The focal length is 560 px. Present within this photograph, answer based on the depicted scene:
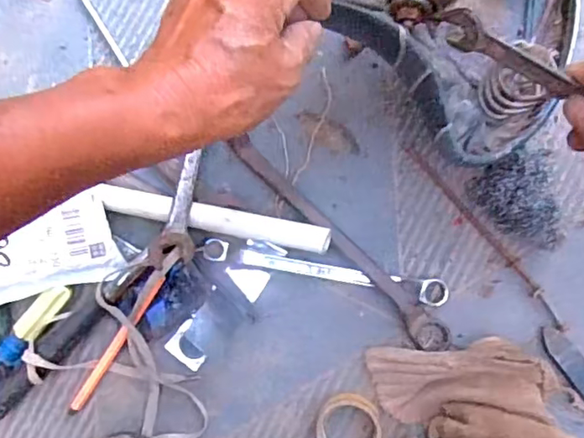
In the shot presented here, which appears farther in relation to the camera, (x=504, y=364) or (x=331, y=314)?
(x=331, y=314)

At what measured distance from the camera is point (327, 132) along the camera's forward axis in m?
0.460

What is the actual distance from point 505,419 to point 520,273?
0.115 metres

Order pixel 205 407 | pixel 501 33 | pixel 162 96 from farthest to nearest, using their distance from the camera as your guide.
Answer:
pixel 205 407 > pixel 501 33 > pixel 162 96

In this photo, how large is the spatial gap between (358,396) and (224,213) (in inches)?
6.90

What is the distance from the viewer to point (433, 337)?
0.436 meters

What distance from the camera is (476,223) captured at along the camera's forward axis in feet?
1.461

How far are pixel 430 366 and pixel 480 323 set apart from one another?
0.062 metres

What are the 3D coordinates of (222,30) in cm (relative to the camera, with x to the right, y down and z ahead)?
(-3.2, -8.7, 25.7)

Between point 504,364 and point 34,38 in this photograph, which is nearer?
point 504,364

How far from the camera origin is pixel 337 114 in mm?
461

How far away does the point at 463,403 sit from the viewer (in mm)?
408

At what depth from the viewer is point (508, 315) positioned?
43.9cm

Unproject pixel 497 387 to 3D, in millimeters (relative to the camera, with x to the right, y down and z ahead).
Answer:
(150, 123, 406)

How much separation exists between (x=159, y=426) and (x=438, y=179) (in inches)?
11.82

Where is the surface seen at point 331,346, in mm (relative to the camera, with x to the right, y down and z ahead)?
(32, 103, 450)

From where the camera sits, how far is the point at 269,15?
26.6 centimetres

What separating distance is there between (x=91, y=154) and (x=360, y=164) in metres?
0.265

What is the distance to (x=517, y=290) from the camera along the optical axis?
439 mm

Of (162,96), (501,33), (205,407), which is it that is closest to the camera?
(162,96)

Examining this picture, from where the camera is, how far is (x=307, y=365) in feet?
1.476

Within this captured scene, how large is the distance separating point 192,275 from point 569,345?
29.9cm

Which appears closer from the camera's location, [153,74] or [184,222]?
[153,74]
